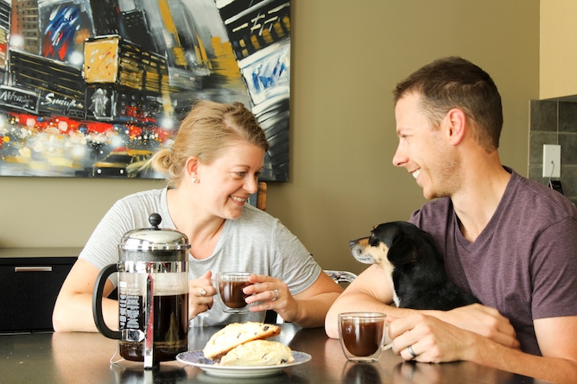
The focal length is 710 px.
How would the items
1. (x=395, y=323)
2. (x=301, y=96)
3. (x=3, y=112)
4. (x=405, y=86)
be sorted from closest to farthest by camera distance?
(x=395, y=323), (x=405, y=86), (x=3, y=112), (x=301, y=96)

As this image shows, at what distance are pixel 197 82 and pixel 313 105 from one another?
0.63m

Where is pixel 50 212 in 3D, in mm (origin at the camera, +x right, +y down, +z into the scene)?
(-1069, 93, 3182)

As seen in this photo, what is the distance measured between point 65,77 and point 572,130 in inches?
111

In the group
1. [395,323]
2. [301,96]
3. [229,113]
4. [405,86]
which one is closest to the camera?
[395,323]

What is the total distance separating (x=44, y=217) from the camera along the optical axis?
3174 mm

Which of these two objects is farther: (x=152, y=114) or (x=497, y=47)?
(x=497, y=47)

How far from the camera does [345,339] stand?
1.30m

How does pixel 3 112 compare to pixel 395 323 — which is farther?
pixel 3 112

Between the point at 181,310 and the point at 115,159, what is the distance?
2075 mm

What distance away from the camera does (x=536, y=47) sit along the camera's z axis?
4148 mm

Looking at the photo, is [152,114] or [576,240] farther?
[152,114]

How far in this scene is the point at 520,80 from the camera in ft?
13.4

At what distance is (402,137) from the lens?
1.83m

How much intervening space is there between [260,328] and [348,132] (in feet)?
8.51

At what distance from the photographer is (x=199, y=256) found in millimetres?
2152

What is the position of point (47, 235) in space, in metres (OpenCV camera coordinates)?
(-1.08, 0.19, 3.18)

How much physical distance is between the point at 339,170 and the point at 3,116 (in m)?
1.65

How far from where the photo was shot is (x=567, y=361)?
1.45 m

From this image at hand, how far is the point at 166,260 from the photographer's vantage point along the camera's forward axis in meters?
1.23

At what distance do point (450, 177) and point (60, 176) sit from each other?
199cm

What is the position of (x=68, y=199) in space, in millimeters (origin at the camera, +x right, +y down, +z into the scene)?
(-996, 35, 3209)

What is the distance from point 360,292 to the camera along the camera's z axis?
183cm
